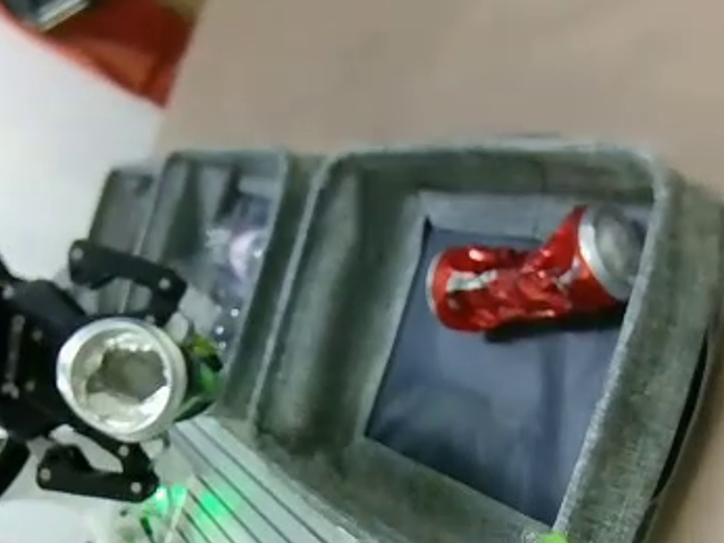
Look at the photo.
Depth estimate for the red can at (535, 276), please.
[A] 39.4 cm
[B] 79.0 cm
A
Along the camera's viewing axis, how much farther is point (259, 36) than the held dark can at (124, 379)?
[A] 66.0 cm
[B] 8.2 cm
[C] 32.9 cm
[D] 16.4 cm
A
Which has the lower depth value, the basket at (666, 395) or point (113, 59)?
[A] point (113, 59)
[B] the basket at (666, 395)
B
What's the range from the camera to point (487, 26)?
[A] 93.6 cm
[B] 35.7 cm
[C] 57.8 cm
C
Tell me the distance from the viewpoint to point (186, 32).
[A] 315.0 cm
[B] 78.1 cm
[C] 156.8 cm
C
